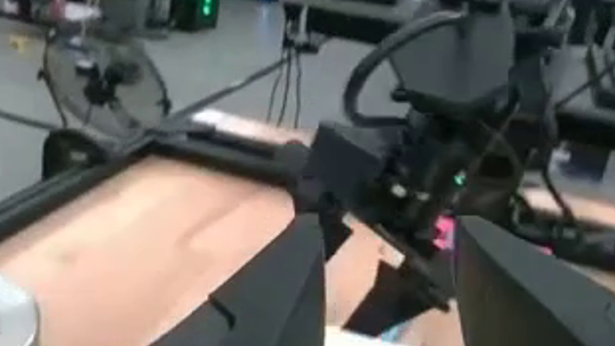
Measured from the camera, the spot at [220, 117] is 82.8 cm away.
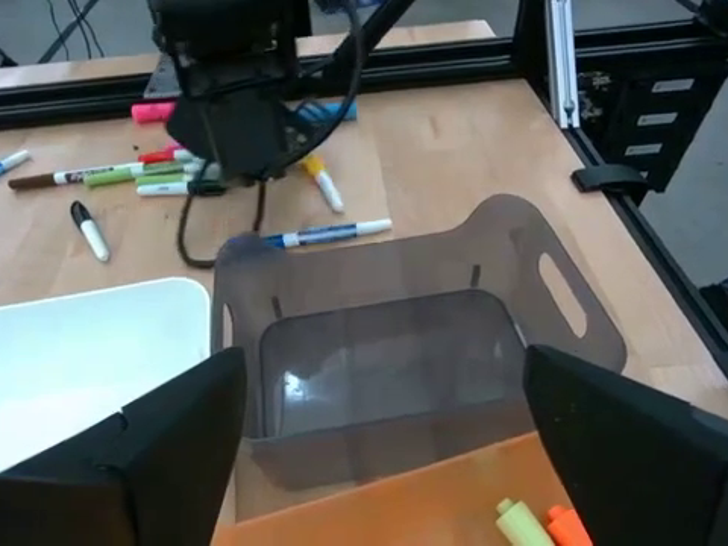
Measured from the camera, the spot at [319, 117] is 45.0 cm away.
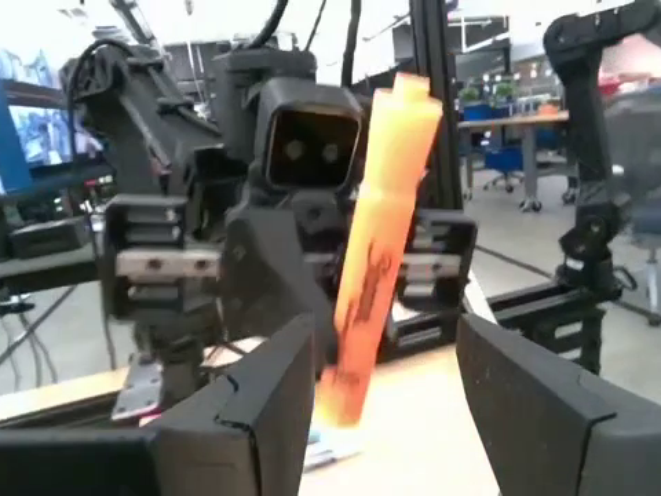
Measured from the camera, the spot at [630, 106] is 248.6 cm away.
